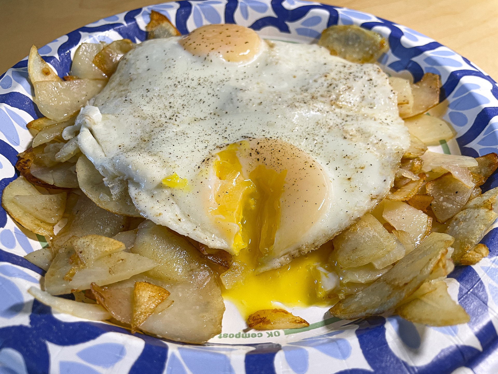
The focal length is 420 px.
Query: Width of the sunny side up egg @ (247, 149) please.
Result: About 4.8 inches.
Query: What's the depth of the runny yolk @ (259, 235) in this frame?
Result: About 6.4 inches.
Query: Ignore everything else; how wide is the runny yolk @ (259, 235)?
Result: About 1.5 inches.
Query: Depth to the sunny side up egg @ (247, 149), please.
Result: About 6.4 inches.
Query: The fried potato slice @ (395, 281) and the runny yolk @ (259, 235): distance?
Result: About 2.0 inches.
